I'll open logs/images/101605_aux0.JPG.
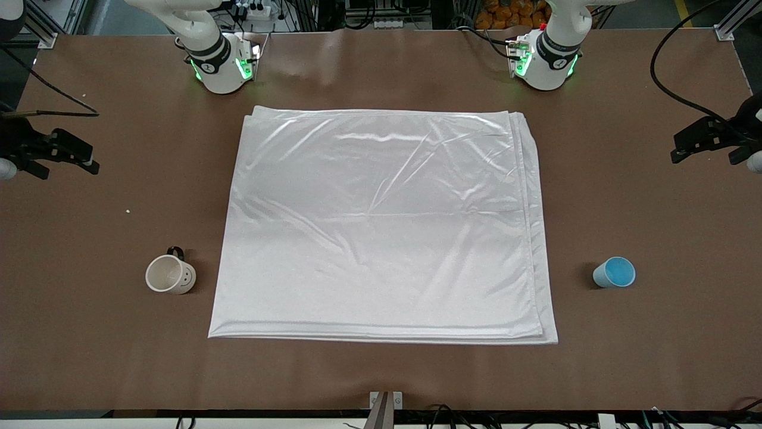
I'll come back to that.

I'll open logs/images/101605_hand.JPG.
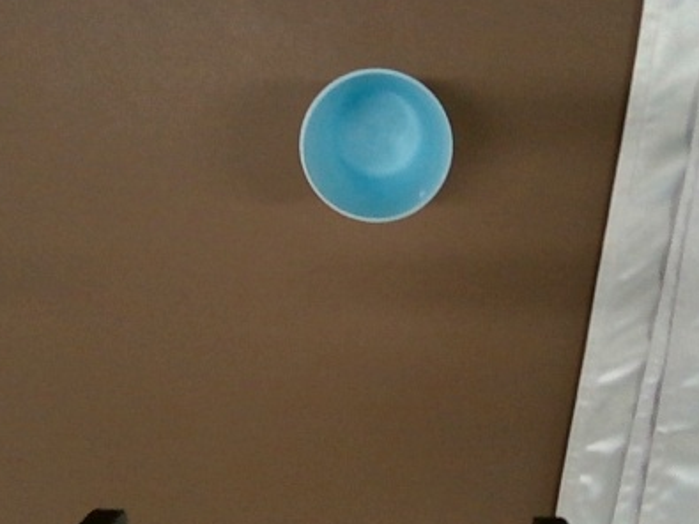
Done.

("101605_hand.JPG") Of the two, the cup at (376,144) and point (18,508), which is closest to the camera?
the cup at (376,144)
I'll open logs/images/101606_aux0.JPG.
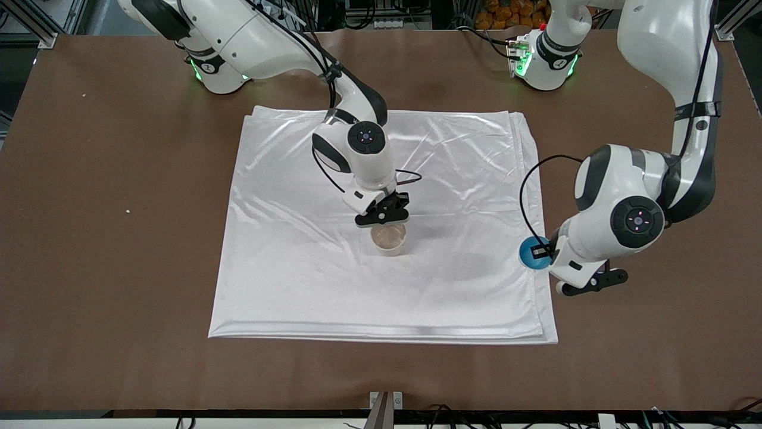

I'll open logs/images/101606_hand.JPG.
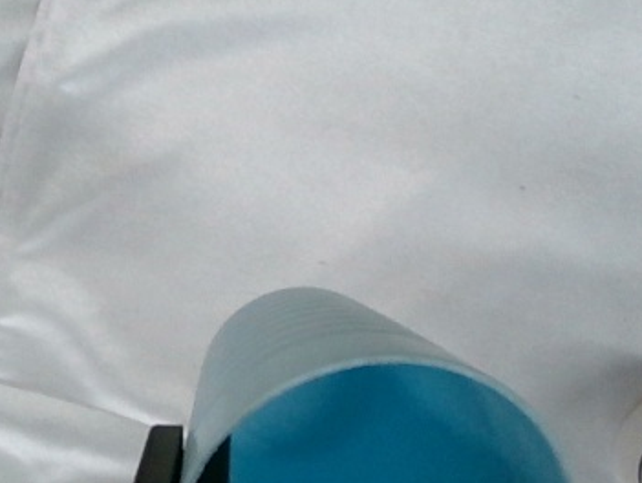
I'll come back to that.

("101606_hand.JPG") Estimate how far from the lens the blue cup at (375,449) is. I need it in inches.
8.5 inches
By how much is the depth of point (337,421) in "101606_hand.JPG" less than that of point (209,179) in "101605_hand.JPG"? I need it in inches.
8.1 inches
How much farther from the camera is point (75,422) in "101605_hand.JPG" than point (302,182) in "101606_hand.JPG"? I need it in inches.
5.6 inches
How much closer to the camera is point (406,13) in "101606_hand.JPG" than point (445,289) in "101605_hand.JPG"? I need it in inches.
4.9 inches
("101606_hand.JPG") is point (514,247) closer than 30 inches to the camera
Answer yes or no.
yes
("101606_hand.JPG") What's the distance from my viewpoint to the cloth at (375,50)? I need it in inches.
12.7 inches
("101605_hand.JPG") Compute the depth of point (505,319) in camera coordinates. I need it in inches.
17.5 inches
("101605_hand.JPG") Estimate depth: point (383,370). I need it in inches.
18.0 inches
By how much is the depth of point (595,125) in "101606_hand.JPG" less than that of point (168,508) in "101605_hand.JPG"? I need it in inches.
6.0 inches
